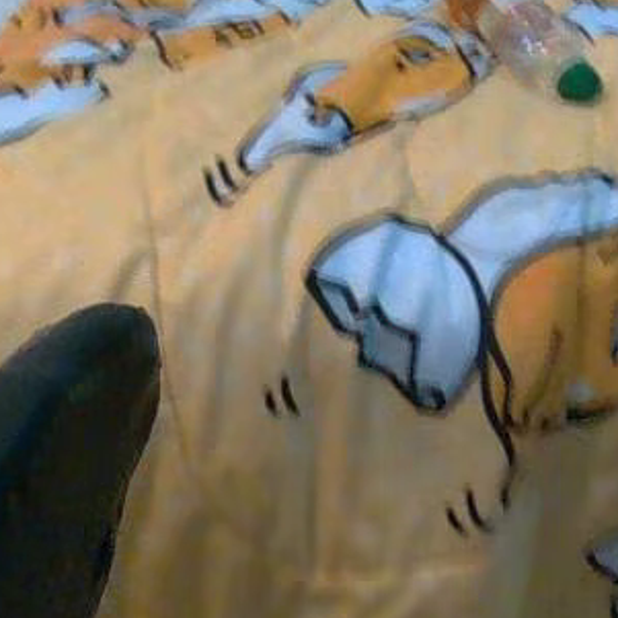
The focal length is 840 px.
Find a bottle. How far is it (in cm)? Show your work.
Position in the image: (532, 40)
Edges: (498, 59), (542, 2)
Span in the image = √((542 − 498)² + (59 − 2)²) = 72 px
Physical span ≈ 5.5 cm
Distance from the camera = focal length × physical span / span in the image = 840 × 5.5 / 72 = 64.2 cm
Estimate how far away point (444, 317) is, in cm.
45.4
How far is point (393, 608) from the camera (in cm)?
47.7
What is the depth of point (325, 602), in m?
0.483
